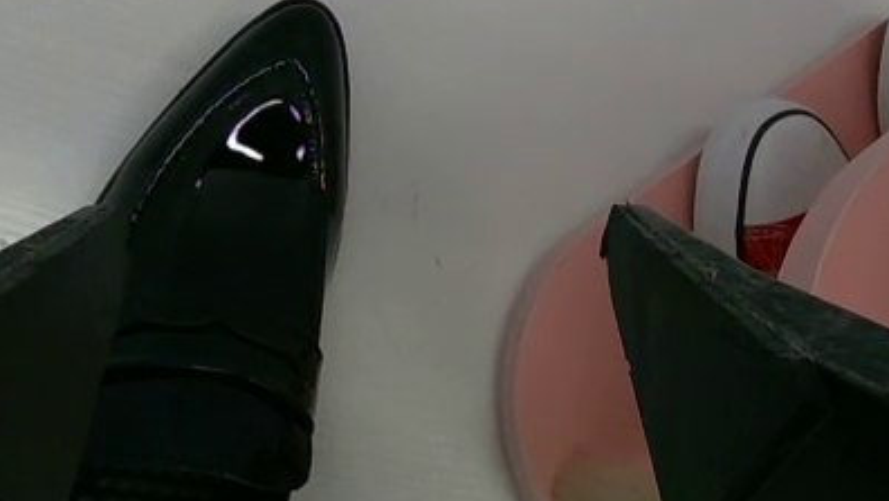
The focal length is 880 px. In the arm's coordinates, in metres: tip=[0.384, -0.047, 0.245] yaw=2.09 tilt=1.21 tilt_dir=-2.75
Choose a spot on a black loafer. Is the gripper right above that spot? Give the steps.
Black loafer: pixel (230, 192)
Where the gripper would land: (239, 304)
Offset right in the picture ≈ -0.004 m
Offset up in the picture ≈ 0.039 m
Picture right, in the arm's axes = (cos(yaw), sin(yaw)) = (cos(2.09), sin(2.09)) = (-0.496, 0.868)
Picture up, in the arm's axes = (-sin(yaw), cos(yaw)) = (-0.868, -0.496)
Move = offset right × picture right + offset up × picture up = -0.004 × (-0.496, 0.868) + 0.039 × (-0.868, -0.496) = (-0.032, -0.023) m
New position = tip + move = (0.384, -0.047) + (-0.032, -0.023) = (0.352, -0.070) m
Distance to move = √((-0.032)² + (-0.023)²) = 0.039 m
Lined up (within 0.02 m)? 0.039 ≥ 0.02, so no
